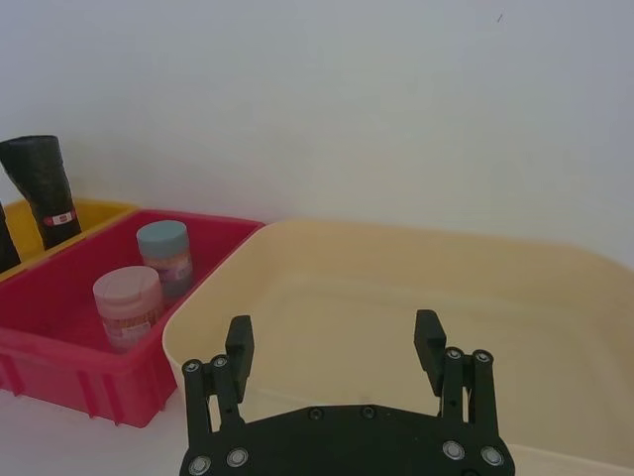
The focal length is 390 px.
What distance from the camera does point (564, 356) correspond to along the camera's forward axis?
0.337m

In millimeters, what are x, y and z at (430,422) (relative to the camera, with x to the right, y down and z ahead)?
(32, 52, 109)

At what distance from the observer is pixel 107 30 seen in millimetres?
424

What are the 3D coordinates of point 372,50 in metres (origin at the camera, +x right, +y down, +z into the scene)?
(0.050, -0.174, 0.359)

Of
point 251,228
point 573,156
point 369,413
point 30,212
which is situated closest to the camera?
point 369,413

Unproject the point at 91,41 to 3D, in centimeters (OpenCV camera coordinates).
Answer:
(-25.6, -22.2, 43.4)

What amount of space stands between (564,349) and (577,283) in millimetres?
73

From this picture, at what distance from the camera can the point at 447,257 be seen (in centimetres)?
41.1

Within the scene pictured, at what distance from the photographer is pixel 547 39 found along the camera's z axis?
31.9 cm

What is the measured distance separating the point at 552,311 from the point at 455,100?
0.228 metres

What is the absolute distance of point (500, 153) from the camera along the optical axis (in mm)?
365

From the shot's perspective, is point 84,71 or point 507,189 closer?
point 507,189

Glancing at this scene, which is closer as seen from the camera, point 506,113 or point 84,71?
point 506,113

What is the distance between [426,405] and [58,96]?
0.536 m

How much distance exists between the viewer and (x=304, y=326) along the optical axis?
38.7 cm

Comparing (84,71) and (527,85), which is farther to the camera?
(84,71)

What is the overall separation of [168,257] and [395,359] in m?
0.239

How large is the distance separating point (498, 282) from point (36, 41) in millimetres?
592

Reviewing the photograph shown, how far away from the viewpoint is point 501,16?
0.322 m

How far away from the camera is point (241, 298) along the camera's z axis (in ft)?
1.241

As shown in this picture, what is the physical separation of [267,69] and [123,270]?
0.778 ft

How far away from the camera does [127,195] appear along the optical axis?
0.510 meters

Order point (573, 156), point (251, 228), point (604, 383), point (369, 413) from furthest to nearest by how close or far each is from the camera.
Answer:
1. point (251, 228)
2. point (573, 156)
3. point (604, 383)
4. point (369, 413)
